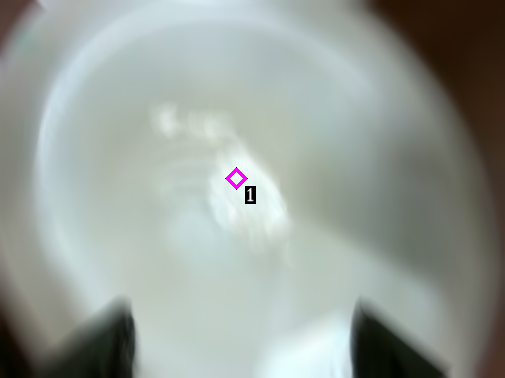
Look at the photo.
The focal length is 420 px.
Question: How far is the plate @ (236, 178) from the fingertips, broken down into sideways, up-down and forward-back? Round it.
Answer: You'd move 0.00 m to the left, 0.00 m up and 0.07 m forward.

